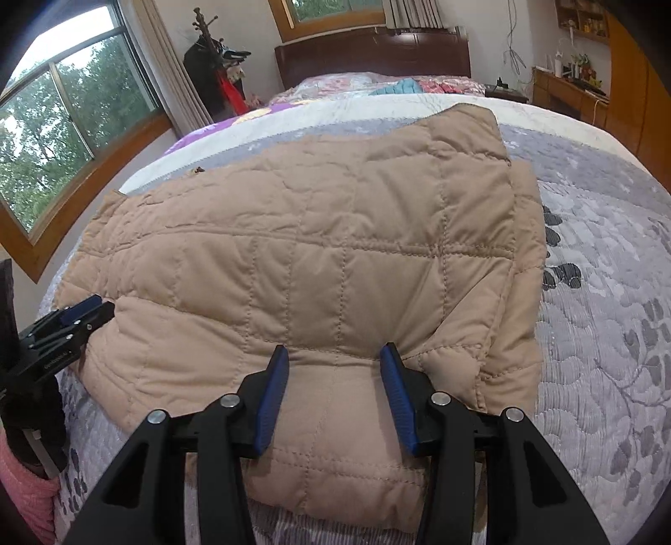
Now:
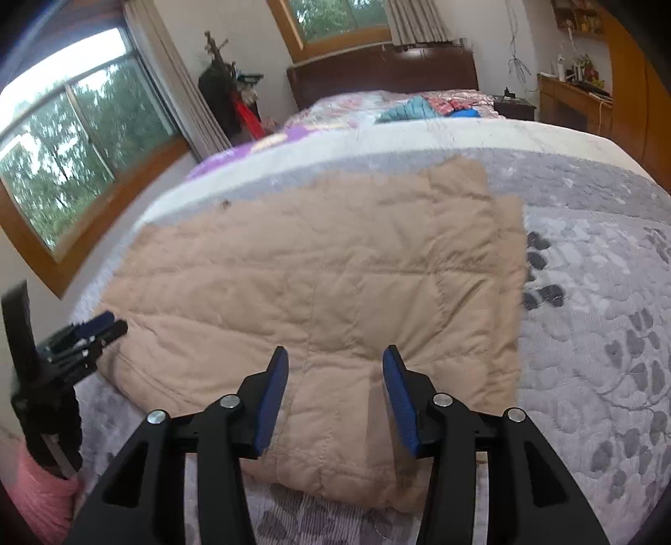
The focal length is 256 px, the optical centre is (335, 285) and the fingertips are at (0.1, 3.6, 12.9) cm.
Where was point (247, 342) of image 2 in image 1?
[213, 330]
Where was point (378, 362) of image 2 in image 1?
[372, 359]
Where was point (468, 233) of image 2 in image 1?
[482, 205]
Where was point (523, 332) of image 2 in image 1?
[541, 315]
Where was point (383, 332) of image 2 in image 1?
[378, 325]
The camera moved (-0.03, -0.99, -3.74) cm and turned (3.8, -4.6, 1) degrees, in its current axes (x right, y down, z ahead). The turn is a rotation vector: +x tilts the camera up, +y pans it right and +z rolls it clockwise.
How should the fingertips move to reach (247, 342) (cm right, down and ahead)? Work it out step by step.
Match in image 1: (213, 330)
Lens distortion: too large to triangulate
Depth ≈ 16.0 cm
Right of the camera ≈ -5.9 cm
Down from the camera ≈ 3.8 cm
From the fingertips = (right, down, depth) - fingertips = (-5.9, 3.8, 16.0) - (0.1, 3.6, 12.9) = (-6.0, 0.2, 3.1) cm
Between the fingers? no
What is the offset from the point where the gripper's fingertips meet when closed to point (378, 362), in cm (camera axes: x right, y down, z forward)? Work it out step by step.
Match in image 1: (372, 359)
Lens distortion: too large to triangulate
Depth ≈ 13.0 cm
Right of the camera = (x - centre x) · depth / focal length = (378 - 335) · 13.0 / 256 = 2.2 cm
Down from the camera = (y - centre y) · depth / focal length = (362 - 285) · 13.0 / 256 = 3.9 cm
From the fingertips = (right, down, depth) - fingertips = (2.2, 3.9, 13.0) - (0.1, 3.6, 12.9) = (2.1, 0.3, 0.1) cm
Between the fingers? maybe
